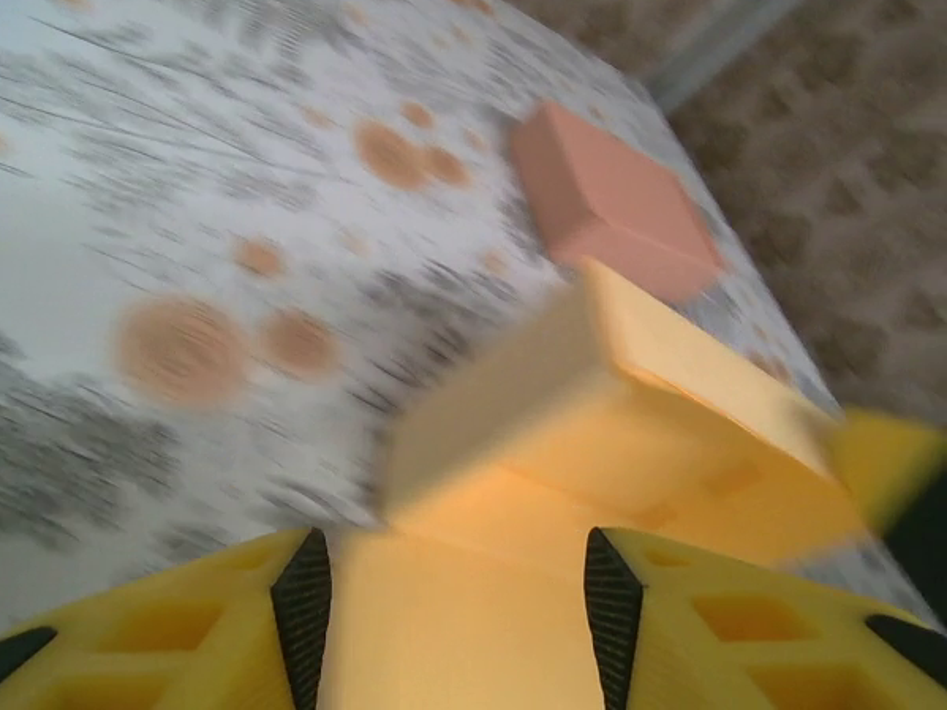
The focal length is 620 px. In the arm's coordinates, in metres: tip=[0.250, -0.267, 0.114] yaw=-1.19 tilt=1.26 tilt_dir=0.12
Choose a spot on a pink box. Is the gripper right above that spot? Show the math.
Pink box: pixel (604, 203)
Going straight down, the gripper lands at: (210, 677)
Gap right in the image: about 0.153 m
Gap up in the image: about 0.262 m
Image right, in the arm's axes = (cos(yaw), sin(yaw)) = (cos(-1.19), sin(-1.19)) = (0.372, -0.928)
Image up, in the arm's axes = (-sin(yaw), cos(yaw)) = (0.928, 0.372)
Move = gap right * image right + gap up * image up = 0.153 * (0.372, -0.928) + 0.262 * (0.928, 0.372) = (0.300, -0.045) m
Goal = tip + move = (0.250, -0.267) + (0.300, -0.045) = (0.550, -0.312) m
Distance to move = sqrt(0.300^2 + (-0.045)^2) = 0.303 m
Lined up (within 0.02 m)? 0.303 >= 0.02, so no
